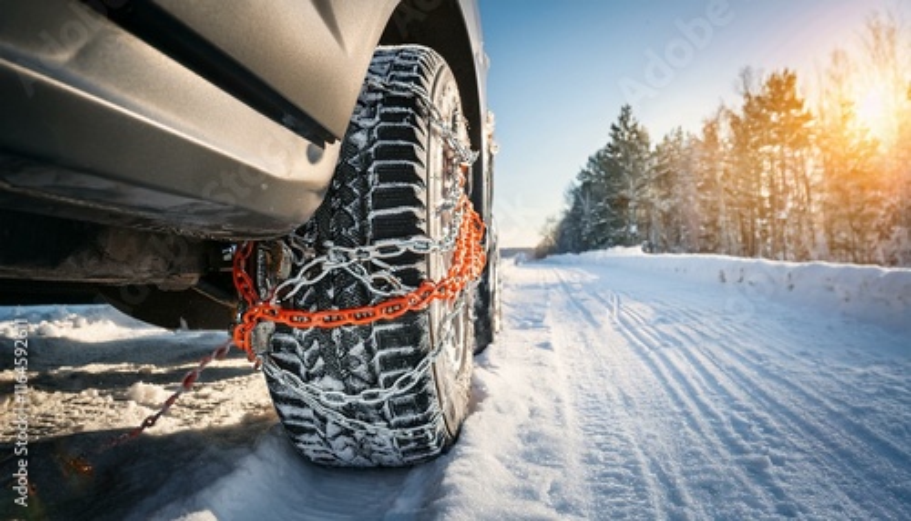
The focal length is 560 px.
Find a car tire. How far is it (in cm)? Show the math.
Pixel: (403, 352)
Edges: (359, 465), (410, 46)
Apparent size = √((410 − 359)² + (465 − 46)²) = 422 px
Real size ≈ 69.0 cm
Depth = focal length × real size / apparent size = 560 × 69.0 / 422 = 91.6 cm
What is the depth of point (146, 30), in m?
0.495
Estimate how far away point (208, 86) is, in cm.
54.6
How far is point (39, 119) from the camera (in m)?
0.436
